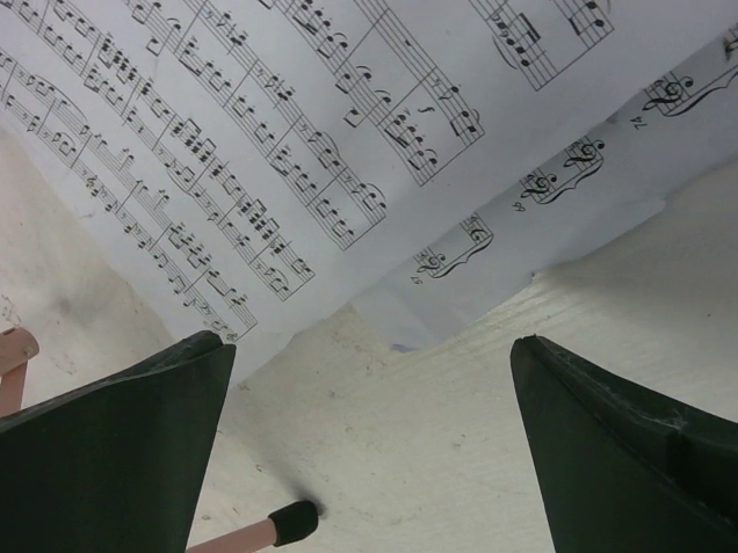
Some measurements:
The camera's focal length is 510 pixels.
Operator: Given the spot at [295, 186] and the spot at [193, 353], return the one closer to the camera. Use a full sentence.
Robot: The spot at [295, 186] and the spot at [193, 353] differ in depth, and the closer of them is the spot at [193, 353].
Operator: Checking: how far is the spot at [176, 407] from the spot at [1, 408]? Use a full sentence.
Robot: The 3D distance between the spot at [176, 407] and the spot at [1, 408] comes to 9.1 in.
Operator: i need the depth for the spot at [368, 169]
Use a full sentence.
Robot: The picture puts the spot at [368, 169] at a depth of 6.7 in.
